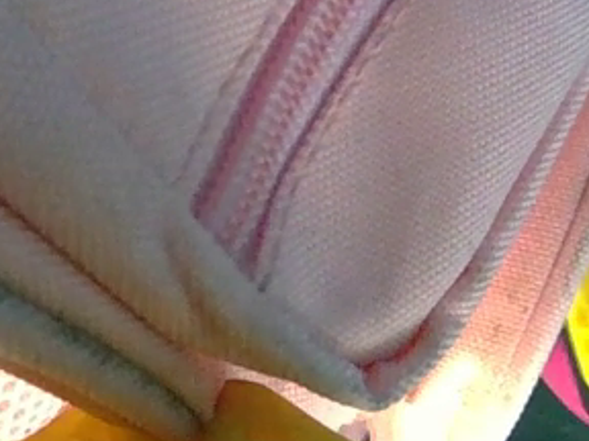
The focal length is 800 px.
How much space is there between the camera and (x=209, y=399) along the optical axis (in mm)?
87

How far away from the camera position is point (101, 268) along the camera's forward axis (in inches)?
2.93

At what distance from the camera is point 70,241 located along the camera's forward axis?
7.2 centimetres

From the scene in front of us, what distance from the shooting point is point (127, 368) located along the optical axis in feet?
0.259

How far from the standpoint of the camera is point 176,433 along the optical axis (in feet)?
0.265

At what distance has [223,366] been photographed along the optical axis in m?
0.092
